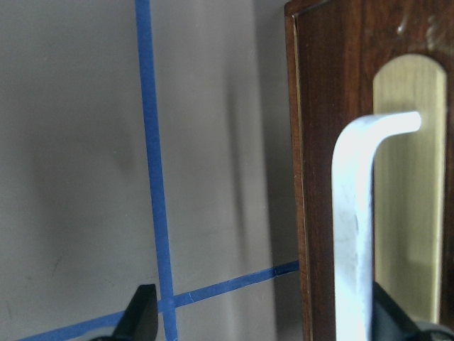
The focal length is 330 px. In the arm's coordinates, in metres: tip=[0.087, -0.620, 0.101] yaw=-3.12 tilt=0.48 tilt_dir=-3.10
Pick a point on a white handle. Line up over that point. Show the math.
White handle: at (352, 227)
Spot straight below the gripper: (182, 234)
Offset right in the image ≈ 0.025 m
Offset up in the image ≈ 0.036 m
Image right, in the arm's axes = (cos(yaw), sin(yaw)) = (cos(-3.12), sin(-3.12)) = (-1.000, -0.022)
Image up, in the arm's axes = (-sin(yaw), cos(yaw)) = (0.022, -1.000)
Move = offset right × image right + offset up × image up = 0.025 × (-1.000, -0.022) + 0.036 × (0.022, -1.000) = (-0.024, -0.037) m
Target = tip + move = (0.087, -0.620) + (-0.024, -0.037) = (0.063, -0.657) m
Distance to move = √((-0.024)² + (-0.037)²) = 0.044 m
Lined up before moving (within 0.02 m)? 0.044 ≥ 0.02, so no
